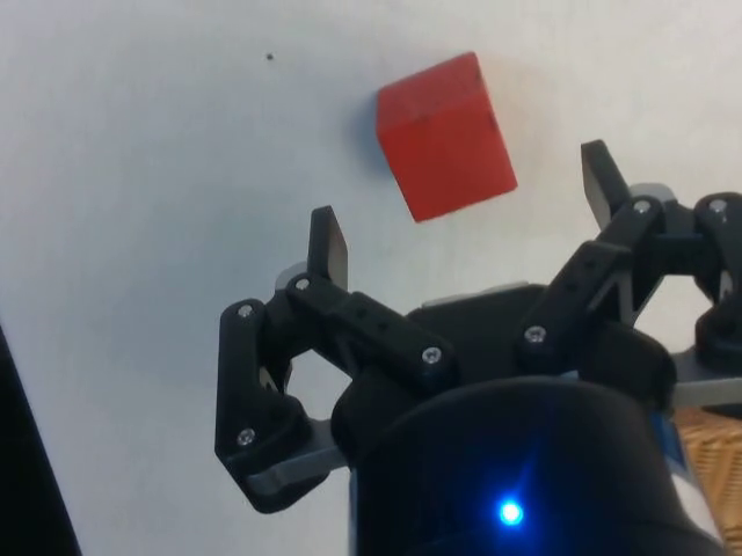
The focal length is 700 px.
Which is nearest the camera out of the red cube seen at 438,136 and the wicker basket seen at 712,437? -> red cube
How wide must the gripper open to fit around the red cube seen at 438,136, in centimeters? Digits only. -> 4.7
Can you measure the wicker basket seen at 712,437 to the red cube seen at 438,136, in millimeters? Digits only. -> 295
